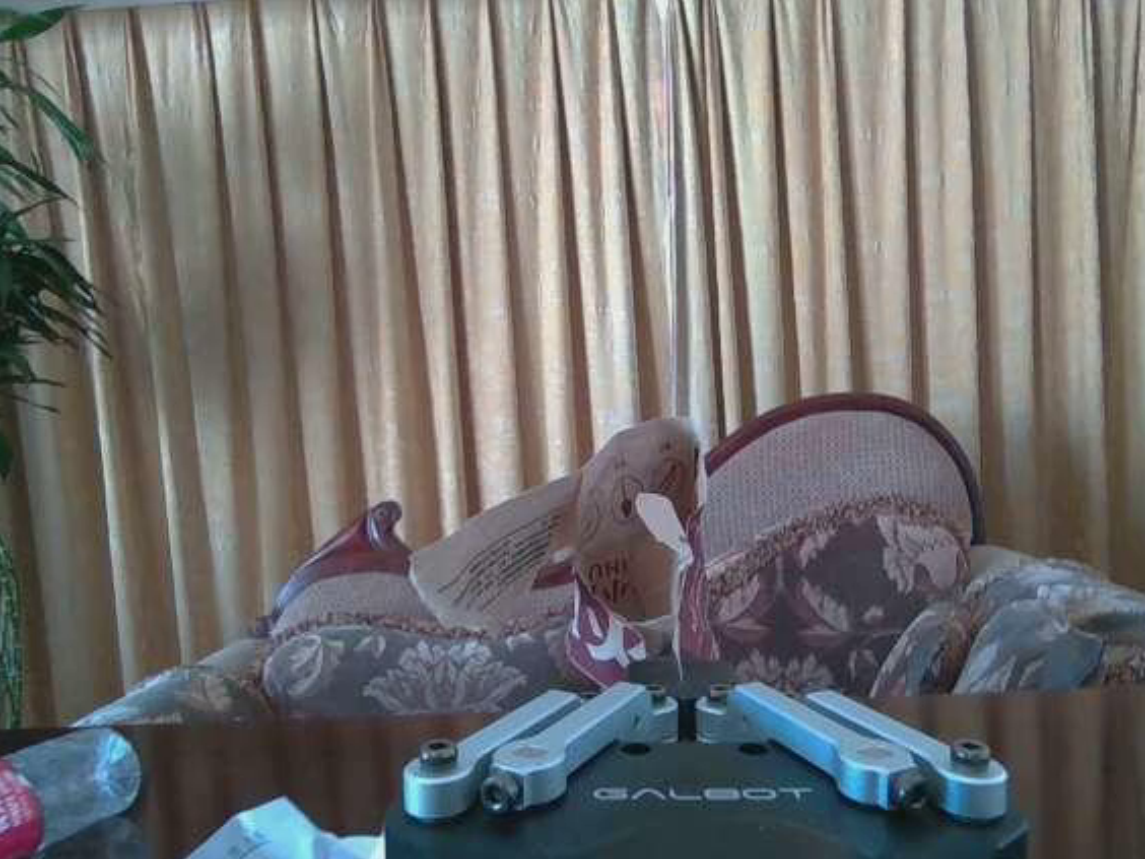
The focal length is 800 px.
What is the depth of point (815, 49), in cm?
228.4
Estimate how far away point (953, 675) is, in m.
1.17
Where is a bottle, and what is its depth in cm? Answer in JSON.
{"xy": [70, 780], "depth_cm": 48.1}
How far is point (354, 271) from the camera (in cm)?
236.9
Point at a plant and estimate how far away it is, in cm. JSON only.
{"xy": [47, 303], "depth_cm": 198.6}
